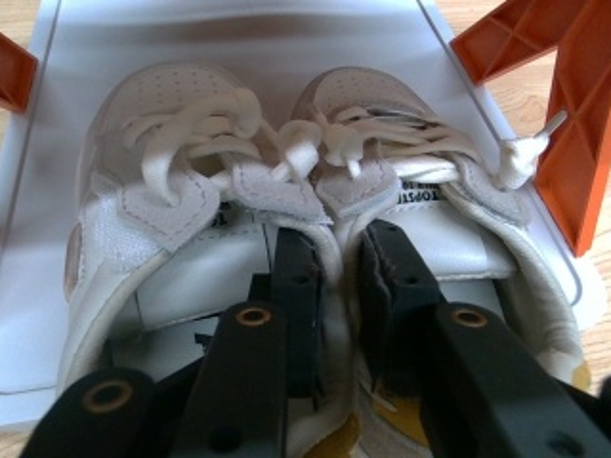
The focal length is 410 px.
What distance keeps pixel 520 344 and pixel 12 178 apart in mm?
194

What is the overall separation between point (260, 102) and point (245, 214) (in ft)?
0.422

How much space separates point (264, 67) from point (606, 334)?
20.2 centimetres

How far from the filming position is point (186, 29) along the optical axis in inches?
9.37

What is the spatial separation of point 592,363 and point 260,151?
0.154 metres

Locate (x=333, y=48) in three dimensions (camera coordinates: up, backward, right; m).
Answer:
(0.104, -0.238, 0.016)

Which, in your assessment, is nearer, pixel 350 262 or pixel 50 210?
pixel 350 262

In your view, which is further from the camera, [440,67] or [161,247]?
[440,67]

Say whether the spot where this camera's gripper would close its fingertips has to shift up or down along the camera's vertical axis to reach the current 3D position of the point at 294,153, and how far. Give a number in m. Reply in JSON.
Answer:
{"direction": "up", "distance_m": 0.024}

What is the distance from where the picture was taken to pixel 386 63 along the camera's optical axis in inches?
9.21

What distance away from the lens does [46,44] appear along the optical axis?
0.723ft

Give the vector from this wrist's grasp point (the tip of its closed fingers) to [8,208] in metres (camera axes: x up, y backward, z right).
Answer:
(0.015, -0.050, -0.128)

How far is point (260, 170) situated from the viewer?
95mm

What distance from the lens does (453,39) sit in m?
0.243

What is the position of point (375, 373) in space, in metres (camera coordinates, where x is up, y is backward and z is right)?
(-0.028, -0.082, 0.014)

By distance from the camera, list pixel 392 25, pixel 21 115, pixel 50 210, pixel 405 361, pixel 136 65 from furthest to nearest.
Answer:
1. pixel 392 25
2. pixel 136 65
3. pixel 21 115
4. pixel 50 210
5. pixel 405 361

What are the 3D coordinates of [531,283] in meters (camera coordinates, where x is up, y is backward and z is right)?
(-0.013, -0.099, 0.053)

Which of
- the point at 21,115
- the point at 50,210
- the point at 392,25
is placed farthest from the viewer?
the point at 392,25

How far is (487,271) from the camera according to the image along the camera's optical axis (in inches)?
4.10

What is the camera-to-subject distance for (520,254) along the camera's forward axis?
0.099 meters

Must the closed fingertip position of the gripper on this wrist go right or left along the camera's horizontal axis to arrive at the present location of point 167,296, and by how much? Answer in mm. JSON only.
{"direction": "left", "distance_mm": 40}

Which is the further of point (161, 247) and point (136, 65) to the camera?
point (136, 65)

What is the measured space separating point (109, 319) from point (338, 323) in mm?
47

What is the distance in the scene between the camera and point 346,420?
0.275ft

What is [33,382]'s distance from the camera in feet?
0.433

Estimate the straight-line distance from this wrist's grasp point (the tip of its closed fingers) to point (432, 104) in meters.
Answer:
0.141
